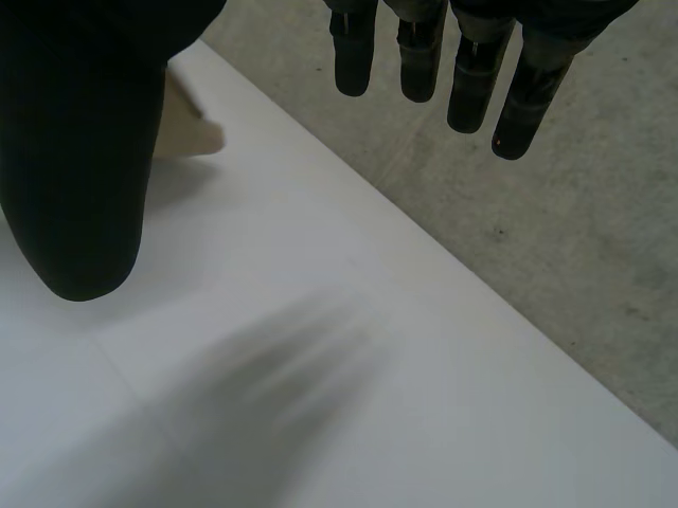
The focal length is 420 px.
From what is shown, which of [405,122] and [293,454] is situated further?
[405,122]

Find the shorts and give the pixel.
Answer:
[189,129]

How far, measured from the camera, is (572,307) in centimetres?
60.3

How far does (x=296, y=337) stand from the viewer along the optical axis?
406 millimetres

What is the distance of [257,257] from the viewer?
461 mm

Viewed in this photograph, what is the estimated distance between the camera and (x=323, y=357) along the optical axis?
40.2 cm

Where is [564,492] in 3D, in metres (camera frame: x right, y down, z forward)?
(0.221, 0.234, 0.399)

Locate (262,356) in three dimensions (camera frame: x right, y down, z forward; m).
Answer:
(-0.065, 0.094, 0.373)

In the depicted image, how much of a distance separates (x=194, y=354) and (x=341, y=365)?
13.9cm

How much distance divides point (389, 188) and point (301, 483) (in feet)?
1.667

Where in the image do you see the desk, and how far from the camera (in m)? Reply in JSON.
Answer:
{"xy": [266, 402], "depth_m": 0.344}

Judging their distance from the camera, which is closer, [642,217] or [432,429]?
[432,429]

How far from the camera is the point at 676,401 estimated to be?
0.560m

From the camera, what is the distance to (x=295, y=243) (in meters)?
0.507

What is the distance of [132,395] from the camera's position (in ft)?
0.970

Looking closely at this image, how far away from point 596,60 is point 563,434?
464 millimetres

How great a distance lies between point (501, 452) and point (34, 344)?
1.339 ft

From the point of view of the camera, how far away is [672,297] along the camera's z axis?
54.1cm
